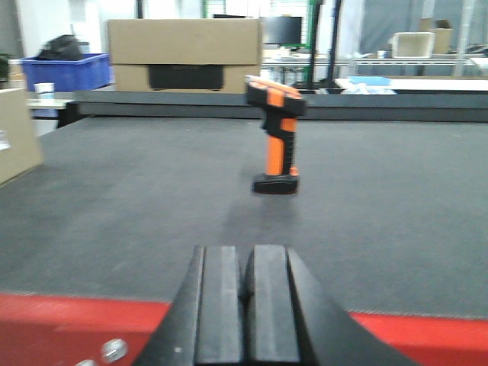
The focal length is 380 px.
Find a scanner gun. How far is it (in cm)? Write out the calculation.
Position in the image: (277, 135)
Opposite edges: (275, 82), (275, 194)
Size in the image = 194 - 82 = 112 px
Physical size ≈ 17.0 cm
Depth = focal length · physical size / size in the image = 380 · 17.0 / 112 = 57.7 cm
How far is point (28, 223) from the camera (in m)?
0.52
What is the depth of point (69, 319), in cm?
32.6
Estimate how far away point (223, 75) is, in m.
1.17
